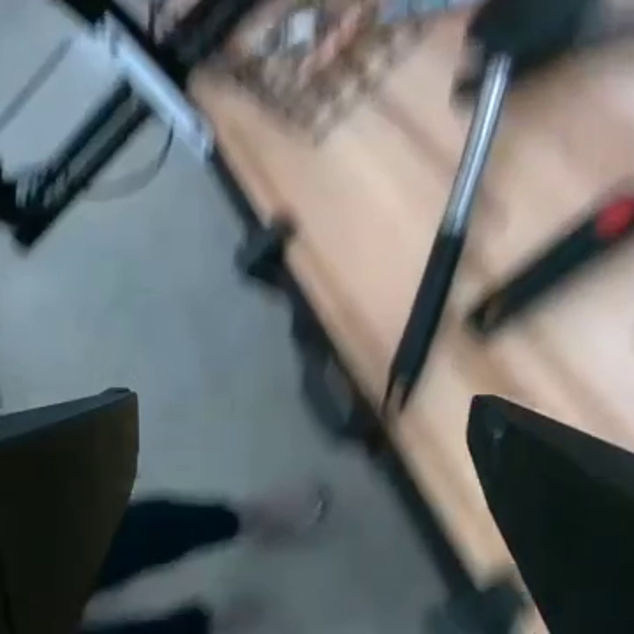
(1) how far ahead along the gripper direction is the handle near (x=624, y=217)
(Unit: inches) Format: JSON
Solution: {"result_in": 8.3}
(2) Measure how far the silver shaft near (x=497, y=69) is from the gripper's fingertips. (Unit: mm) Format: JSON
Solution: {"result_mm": 352}
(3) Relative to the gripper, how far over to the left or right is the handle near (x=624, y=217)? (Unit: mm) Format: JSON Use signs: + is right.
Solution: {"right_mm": 189}
